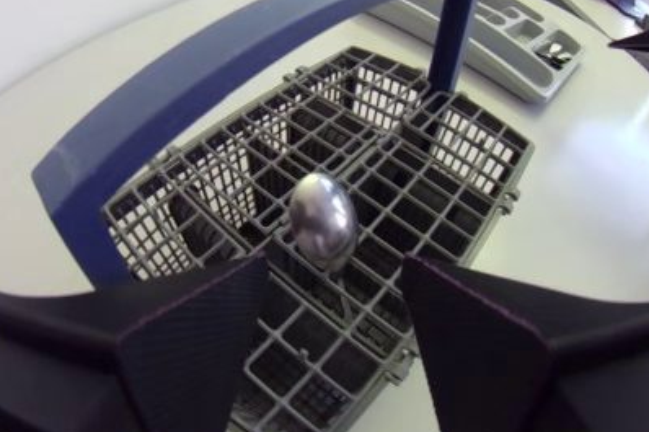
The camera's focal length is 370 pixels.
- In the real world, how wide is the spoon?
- Approximately 2.3 cm
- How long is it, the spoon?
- Approximately 3.9 cm
